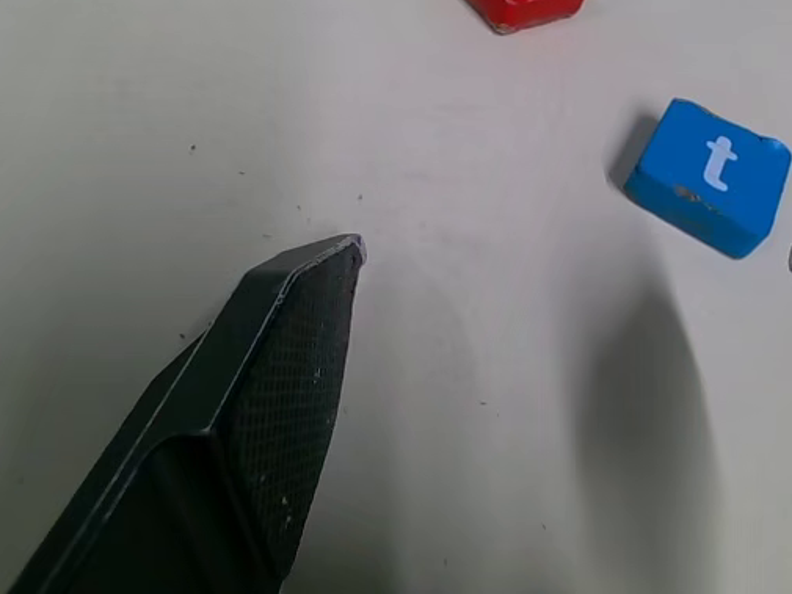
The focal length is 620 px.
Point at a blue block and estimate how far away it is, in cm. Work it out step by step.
Pixel: (709, 177)
Edges: (650, 141), (776, 211)
Apparent size = √((776 − 650)² + (211 − 141)²) = 144 px
Actual size ≈ 3.1 cm
Distance = focal length × actual size ÷ apparent size = 620 × 3.1 ÷ 144 = 13.3 cm
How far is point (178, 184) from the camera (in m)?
0.122
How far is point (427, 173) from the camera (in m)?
0.139
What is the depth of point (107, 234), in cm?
11.2
